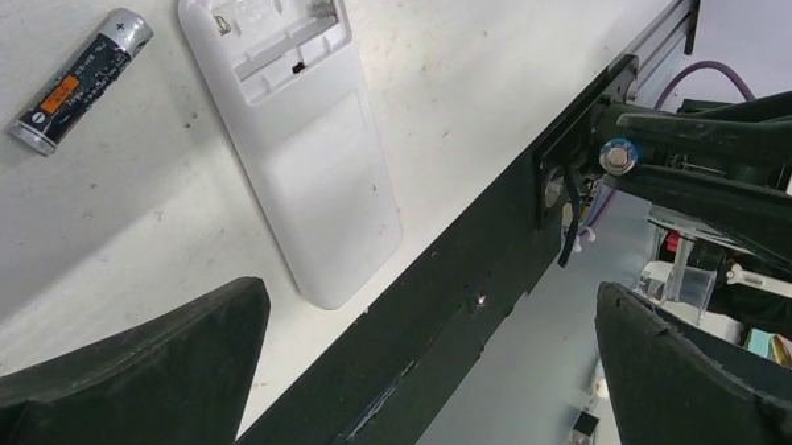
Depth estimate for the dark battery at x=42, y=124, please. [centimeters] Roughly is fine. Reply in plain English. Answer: In camera coordinates, the dark battery at x=42, y=124 has a depth of 13 centimeters.
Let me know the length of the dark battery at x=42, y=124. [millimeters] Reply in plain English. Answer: Judging from the image, the dark battery at x=42, y=124 is about 41 millimeters long.
